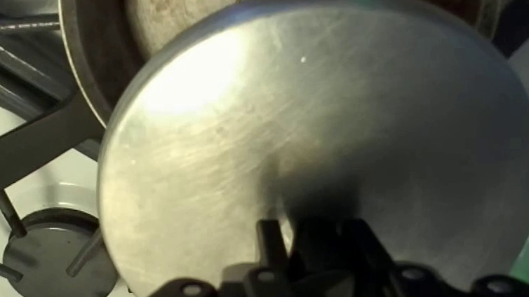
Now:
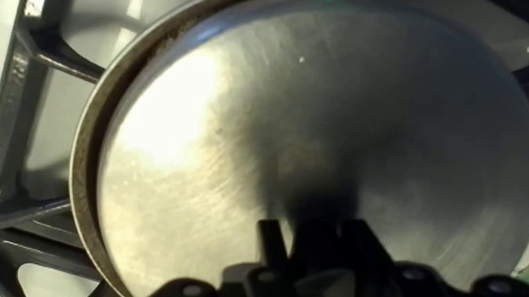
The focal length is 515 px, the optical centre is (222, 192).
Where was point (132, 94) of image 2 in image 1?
moved
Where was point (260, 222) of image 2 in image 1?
moved
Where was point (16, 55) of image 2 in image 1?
out of view
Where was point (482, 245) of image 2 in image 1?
moved
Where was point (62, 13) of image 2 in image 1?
out of view
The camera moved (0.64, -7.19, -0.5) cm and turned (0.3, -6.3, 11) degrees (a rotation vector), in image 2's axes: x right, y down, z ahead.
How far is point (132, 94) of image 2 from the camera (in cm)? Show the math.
Same point in image 1: it moved, so can't triangulate
Depth ≈ 15.0 cm
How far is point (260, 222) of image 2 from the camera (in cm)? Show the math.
Same point in image 1: it moved, so can't triangulate
Depth ≈ 16.3 cm
